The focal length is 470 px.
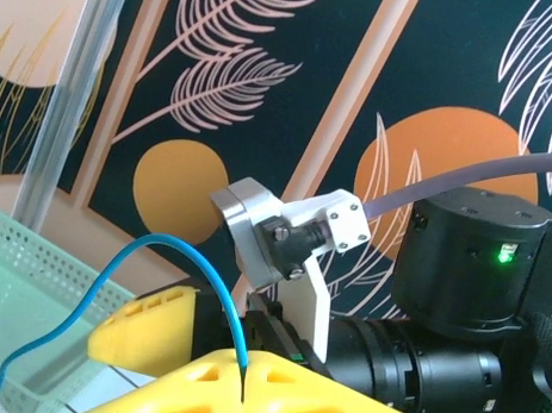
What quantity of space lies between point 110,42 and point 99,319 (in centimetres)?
45.4

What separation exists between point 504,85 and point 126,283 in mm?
646

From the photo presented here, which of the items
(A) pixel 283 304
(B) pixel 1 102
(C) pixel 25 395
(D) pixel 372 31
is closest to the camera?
(A) pixel 283 304

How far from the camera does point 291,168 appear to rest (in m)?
0.703

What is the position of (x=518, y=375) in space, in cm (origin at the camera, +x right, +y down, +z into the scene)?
(11.9, 8.4, 24.3)

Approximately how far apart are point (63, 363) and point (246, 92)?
1.517 ft

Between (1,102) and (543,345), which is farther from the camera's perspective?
(1,102)

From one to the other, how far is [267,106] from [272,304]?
49.9 centimetres

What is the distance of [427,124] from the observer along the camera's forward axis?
639mm

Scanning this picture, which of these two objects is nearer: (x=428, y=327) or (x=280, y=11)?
(x=428, y=327)

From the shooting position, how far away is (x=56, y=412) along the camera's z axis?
53.6cm

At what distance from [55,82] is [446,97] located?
609 mm

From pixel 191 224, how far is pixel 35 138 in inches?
12.53

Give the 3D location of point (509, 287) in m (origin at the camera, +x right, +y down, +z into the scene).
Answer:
(0.105, 0.036, 0.221)

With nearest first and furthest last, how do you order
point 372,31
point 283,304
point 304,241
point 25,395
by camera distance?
point 304,241
point 283,304
point 25,395
point 372,31

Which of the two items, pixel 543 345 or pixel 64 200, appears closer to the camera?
pixel 543 345

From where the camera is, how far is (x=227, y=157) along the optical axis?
2.401 feet

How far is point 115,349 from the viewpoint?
247 millimetres

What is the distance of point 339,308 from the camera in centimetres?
70.6

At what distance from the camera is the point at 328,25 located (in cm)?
66.1

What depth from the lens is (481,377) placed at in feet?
0.786

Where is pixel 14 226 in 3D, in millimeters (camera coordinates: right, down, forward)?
(-409, 32, 705)

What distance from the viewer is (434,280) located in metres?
0.224
